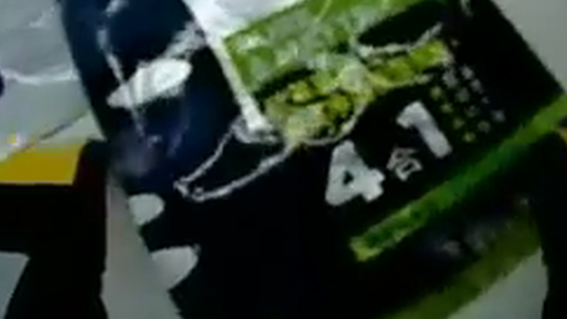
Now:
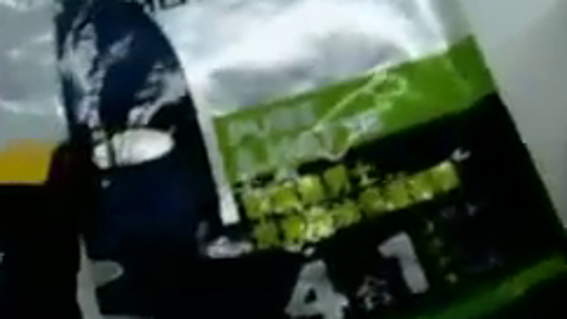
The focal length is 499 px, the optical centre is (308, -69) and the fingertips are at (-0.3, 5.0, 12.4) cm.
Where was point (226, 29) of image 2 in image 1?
out of view
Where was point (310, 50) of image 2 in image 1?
out of view
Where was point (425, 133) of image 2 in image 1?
[412, 16]
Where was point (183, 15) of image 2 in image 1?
out of view
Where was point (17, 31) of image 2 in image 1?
[32, 6]
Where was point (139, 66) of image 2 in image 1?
[143, 9]
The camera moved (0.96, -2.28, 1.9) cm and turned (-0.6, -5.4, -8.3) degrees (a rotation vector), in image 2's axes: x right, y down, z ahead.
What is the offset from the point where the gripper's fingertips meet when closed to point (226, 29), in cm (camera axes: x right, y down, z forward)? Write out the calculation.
Match in image 1: out of view, so can't triangulate
Depth by eye ≈ 13.7 cm
Right of the camera = (x − centre x) × depth ÷ focal length = (226 − 308) × 13.7 ÷ 499 = -2.3 cm
Down from the camera = (y − centre y) × depth ÷ focal length = (29 − (-69)) × 13.7 ÷ 499 = 2.7 cm
From the fingertips = (right, down, depth) − fingertips = (-2.3, 2.7, 13.7) − (-0.3, 5.0, 12.4) = (-2.0, -2.3, 1.3) cm
Is that point where the fingertips would close? no
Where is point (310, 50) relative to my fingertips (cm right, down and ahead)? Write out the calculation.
Match in image 1: out of view, so can't triangulate
Depth by eye ≈ 13.3 cm
Right of the camera = (x − centre x) × depth ÷ focal length = (310 − 308) × 13.3 ÷ 499 = 0.1 cm
Down from the camera = (y − centre y) × depth ÷ focal length = (50 − (-69)) × 13.3 ÷ 499 = 3.2 cm
From the fingertips = (right, down, depth) − fingertips = (0.1, 3.2, 13.3) − (-0.3, 5.0, 12.4) = (0.4, -1.8, 0.9) cm
Is that point where the fingertips would close? no
